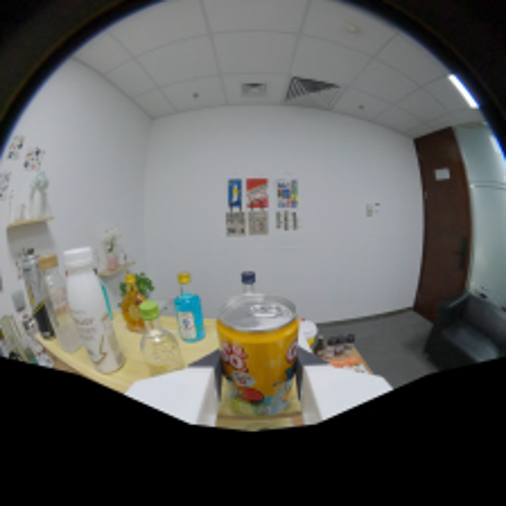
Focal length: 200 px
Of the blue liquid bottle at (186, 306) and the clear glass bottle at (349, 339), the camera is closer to the blue liquid bottle.
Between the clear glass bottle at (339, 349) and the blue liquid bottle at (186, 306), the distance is 24 in.
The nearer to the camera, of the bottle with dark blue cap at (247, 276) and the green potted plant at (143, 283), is the bottle with dark blue cap.
